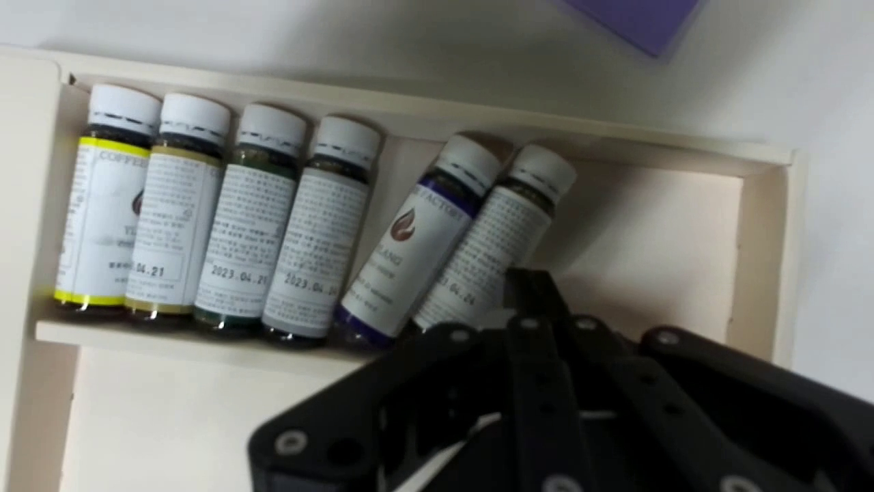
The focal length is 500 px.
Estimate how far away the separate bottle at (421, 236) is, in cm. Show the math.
Physical size ≈ 7.5 cm
Edges: (356, 338), (480, 145)
Apparent size = √((480 - 356)² + (338 - 145)²) = 229 px
Distance = focal length × physical size / apparent size = 500 × 7.5 / 229 = 16.4 cm
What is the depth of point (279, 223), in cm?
17.3
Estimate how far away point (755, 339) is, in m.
0.17
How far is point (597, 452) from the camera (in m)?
0.09
